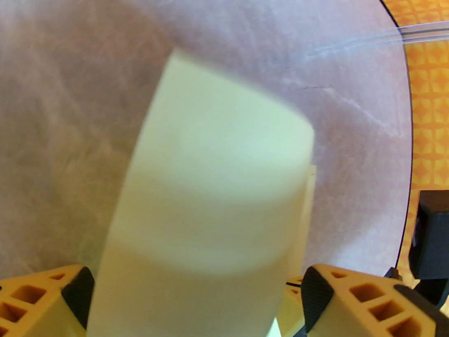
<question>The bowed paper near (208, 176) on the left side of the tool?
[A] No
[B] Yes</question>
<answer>A</answer>
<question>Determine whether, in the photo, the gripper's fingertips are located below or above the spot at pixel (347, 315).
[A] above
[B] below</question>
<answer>A</answer>
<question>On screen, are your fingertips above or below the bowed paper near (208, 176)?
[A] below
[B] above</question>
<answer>A</answer>
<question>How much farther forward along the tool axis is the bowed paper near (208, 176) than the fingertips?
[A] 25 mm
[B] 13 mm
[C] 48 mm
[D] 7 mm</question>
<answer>C</answer>
